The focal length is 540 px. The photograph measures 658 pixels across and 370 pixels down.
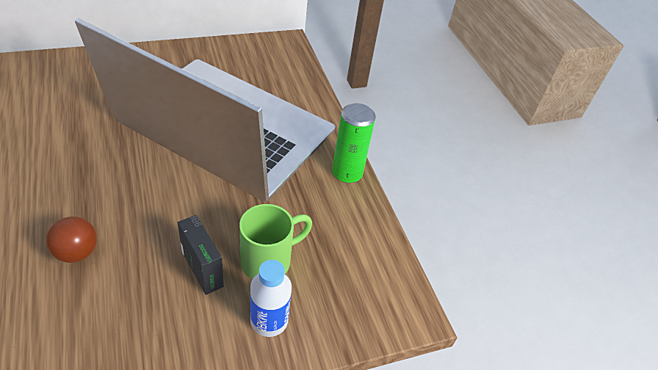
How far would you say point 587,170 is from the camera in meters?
2.129

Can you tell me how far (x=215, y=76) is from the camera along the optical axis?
1042 millimetres

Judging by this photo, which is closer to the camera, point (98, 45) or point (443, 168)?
point (98, 45)

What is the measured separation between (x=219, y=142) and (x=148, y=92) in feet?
0.431

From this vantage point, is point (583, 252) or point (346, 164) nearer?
point (346, 164)

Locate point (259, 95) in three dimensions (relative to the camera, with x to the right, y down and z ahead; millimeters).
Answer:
(-130, -167, 1018)

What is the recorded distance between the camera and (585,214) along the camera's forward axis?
1967 millimetres

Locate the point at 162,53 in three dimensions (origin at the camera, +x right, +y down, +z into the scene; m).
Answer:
(-0.335, -0.264, 1.093)

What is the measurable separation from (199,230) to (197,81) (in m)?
0.198

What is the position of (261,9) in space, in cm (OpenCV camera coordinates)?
(-14.4, -37.6, 116.4)

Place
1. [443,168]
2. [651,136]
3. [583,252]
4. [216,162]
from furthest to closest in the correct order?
[651,136] > [443,168] > [583,252] > [216,162]

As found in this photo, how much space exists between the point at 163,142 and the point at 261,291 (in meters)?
0.382

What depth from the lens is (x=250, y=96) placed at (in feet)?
3.326

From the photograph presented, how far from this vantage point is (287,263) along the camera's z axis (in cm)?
76.2

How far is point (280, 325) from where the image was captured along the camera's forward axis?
0.697m

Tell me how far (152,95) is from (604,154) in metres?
1.966

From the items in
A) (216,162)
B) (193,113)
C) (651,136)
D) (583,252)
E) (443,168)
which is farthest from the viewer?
(651,136)

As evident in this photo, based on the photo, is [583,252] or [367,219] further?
[583,252]

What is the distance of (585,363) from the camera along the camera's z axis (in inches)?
61.65

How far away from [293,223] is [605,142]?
1.960m

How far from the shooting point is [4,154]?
2.851ft

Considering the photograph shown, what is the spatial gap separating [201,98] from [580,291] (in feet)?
4.817

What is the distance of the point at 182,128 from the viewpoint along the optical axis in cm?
83.4
